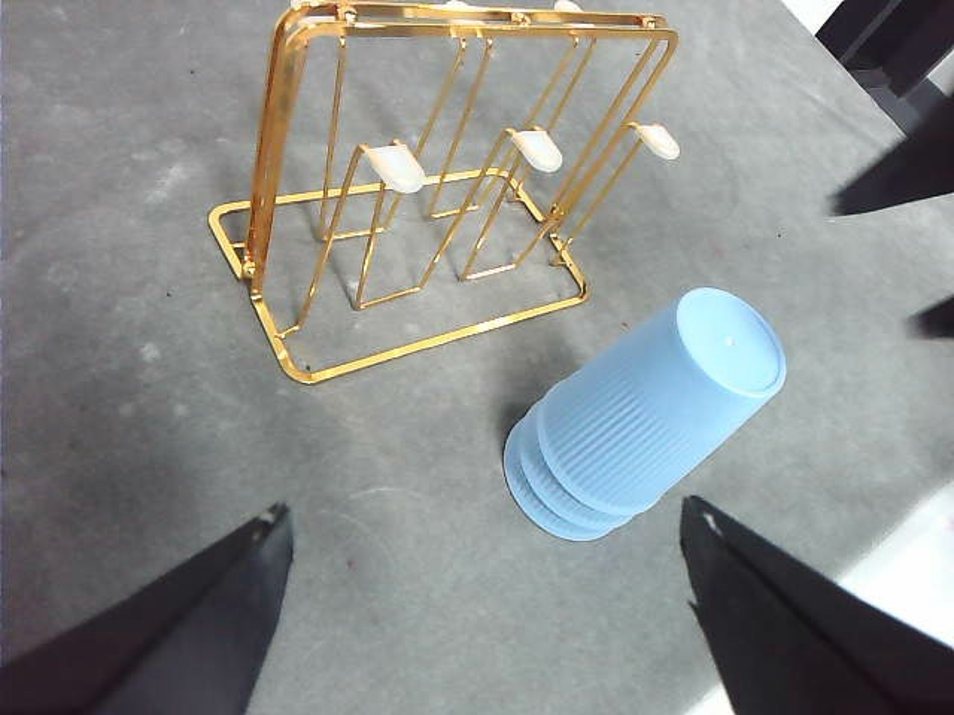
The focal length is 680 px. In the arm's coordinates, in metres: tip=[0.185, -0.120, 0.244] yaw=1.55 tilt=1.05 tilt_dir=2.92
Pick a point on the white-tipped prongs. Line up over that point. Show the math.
White-tipped prongs: pixel (397, 164)
Spot straight below the gripper: below the image
Error right in the image ~ -0.019 m
Error up in the image ~ 0.176 m
Image right, in the arm's axes = (cos(yaw), sin(yaw)) = (cos(1.55), sin(1.55)) = (0.021, 1.000)
Image up, in the arm's axes = (-sin(yaw), cos(yaw)) = (-1.000, 0.021)
Move = error right * image right + error up * image up = -0.019 * (0.021, 1.000) + 0.176 * (-1.000, 0.021) = (-0.176, -0.015) m
Target = tip + move = (0.185, -0.120) + (-0.176, -0.015) = (0.009, -0.135) m
Length of the move = sqrt((-0.176)**2 + (-0.015)**2) = 0.177 m
Lined up already (within 0.02 m)? 0.177 >= 0.02, so no
